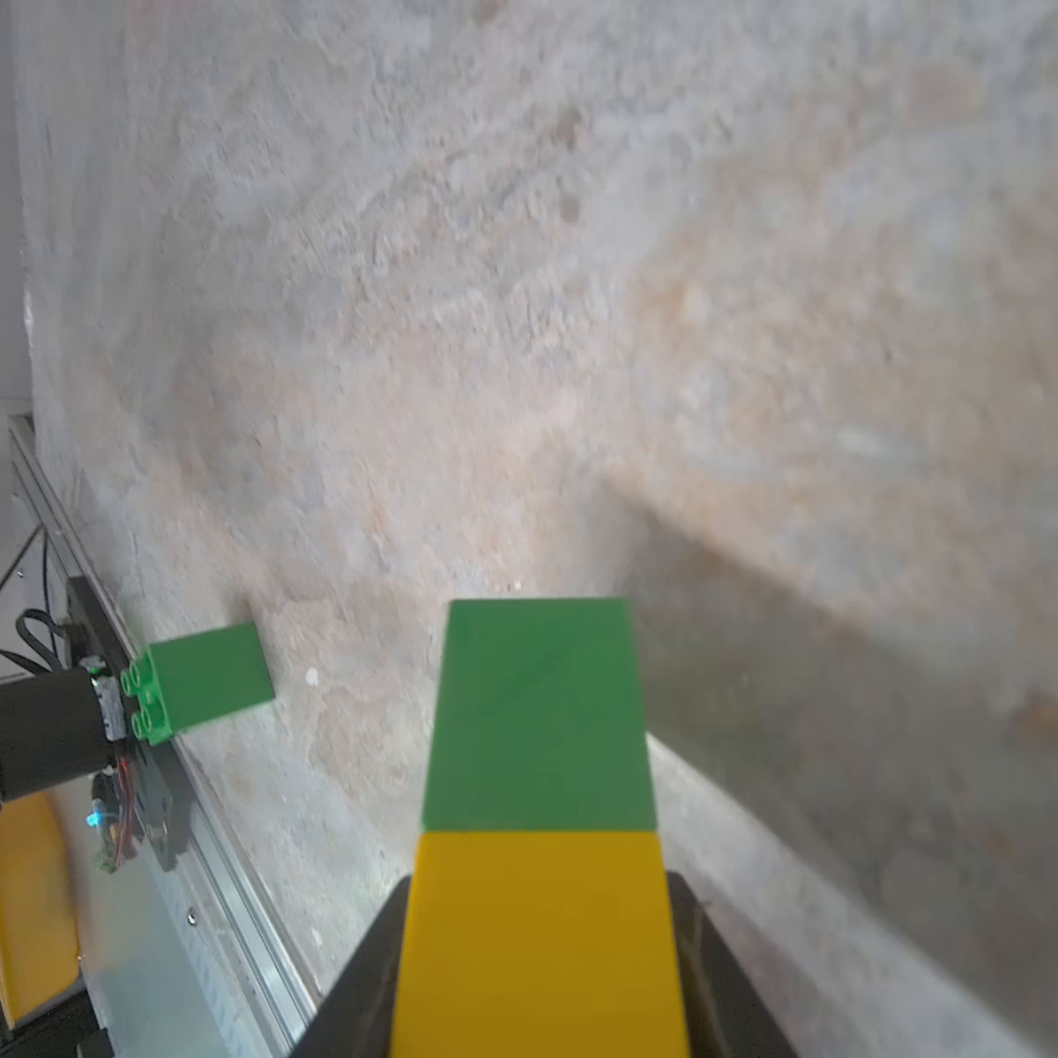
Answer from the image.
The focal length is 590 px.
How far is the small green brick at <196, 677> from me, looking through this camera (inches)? 8.9
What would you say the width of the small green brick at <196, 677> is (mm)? 31
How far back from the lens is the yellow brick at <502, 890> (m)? 0.084
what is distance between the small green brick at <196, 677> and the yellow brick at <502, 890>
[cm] 18.9
